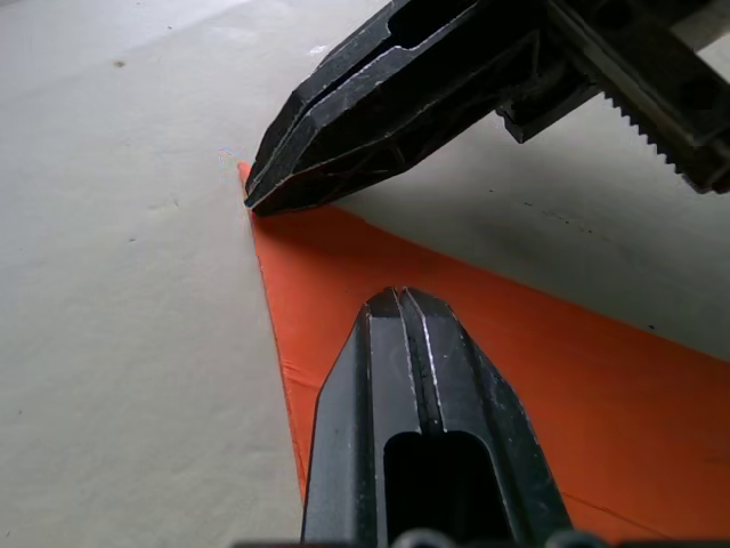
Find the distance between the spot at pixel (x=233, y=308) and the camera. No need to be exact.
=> Roughly 4in.
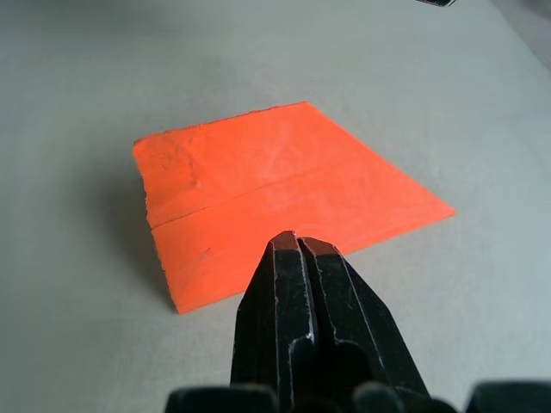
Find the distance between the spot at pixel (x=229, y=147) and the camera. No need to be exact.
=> Roughly 6in.
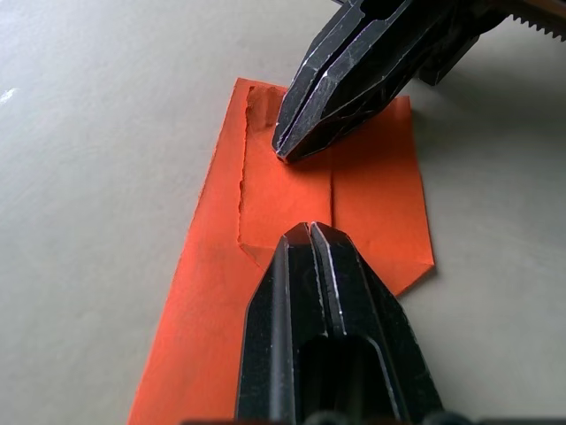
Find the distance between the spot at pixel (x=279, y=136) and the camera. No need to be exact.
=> Roughly 5in.
